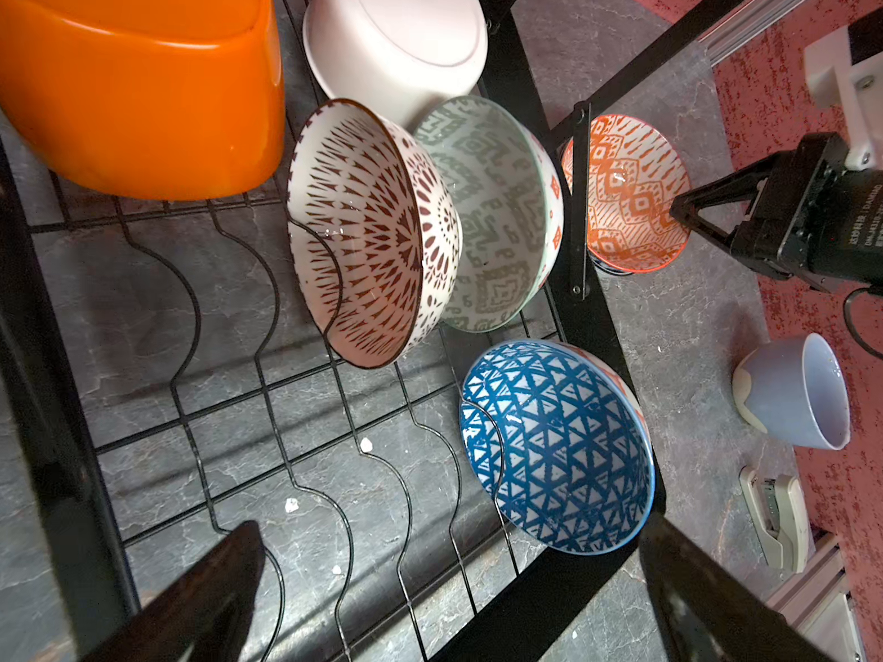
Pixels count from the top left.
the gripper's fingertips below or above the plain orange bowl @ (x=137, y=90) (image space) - below
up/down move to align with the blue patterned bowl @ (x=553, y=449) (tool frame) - down: 8.5 cm
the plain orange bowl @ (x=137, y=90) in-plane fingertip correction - left: 10.5 cm, up: 9.6 cm
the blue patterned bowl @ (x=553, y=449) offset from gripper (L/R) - right: 6.6 cm
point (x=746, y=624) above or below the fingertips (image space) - below
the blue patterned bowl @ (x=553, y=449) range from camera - 23.7 cm
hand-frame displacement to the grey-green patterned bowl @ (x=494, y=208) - right: 3.1 cm, up: 3.8 cm, forward: 19.5 cm
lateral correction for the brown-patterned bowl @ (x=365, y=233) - left
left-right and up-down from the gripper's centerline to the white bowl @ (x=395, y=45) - left: 2.7 cm, up: 12.0 cm
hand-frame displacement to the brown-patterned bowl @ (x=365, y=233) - left: 4.9 cm, up: 3.0 cm, forward: 16.4 cm
